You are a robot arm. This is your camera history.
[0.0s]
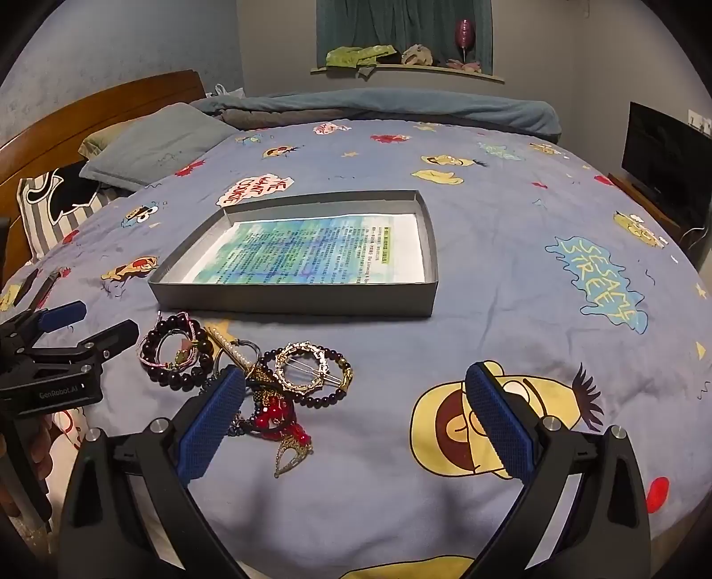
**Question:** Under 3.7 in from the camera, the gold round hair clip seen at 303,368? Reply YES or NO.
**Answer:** NO.

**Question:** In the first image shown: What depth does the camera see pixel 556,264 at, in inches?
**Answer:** 10.0 in.

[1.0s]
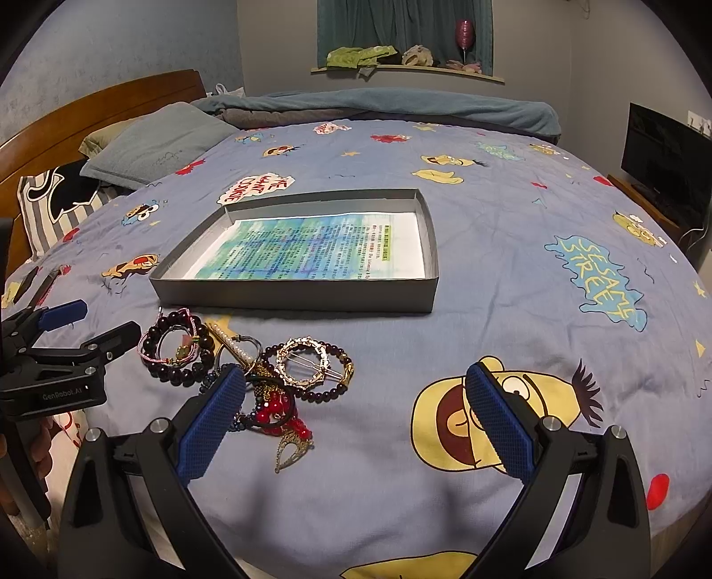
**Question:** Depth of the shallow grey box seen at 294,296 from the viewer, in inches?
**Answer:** 8.8 in.

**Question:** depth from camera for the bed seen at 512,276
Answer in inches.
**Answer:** 9.6 in.

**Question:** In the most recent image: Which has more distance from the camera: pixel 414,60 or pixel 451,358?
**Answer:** Pixel 414,60.

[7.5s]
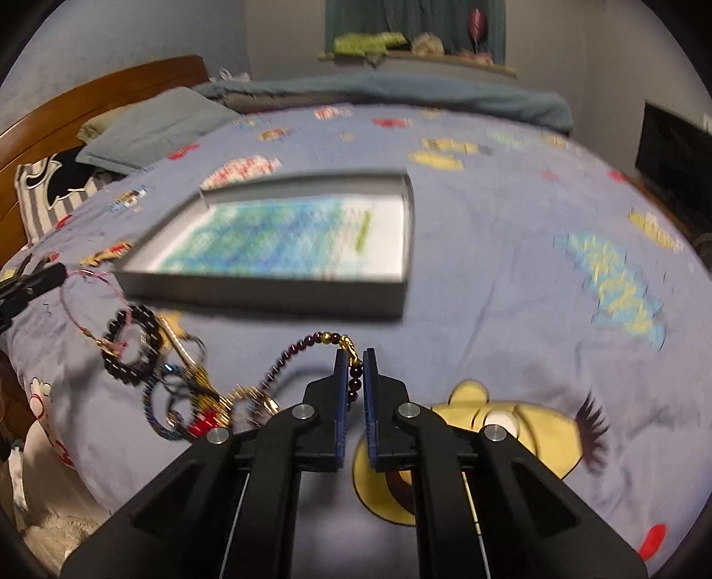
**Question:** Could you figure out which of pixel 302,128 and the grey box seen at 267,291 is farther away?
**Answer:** Pixel 302,128.

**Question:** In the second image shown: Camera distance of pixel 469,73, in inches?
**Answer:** 61.8 in.

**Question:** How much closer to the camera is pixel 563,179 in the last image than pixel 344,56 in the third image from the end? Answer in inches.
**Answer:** 47.8 in.

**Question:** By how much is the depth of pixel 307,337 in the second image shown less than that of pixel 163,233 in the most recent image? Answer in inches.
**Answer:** 3.1 in.

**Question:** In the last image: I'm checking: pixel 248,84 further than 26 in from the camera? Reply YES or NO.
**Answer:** YES.

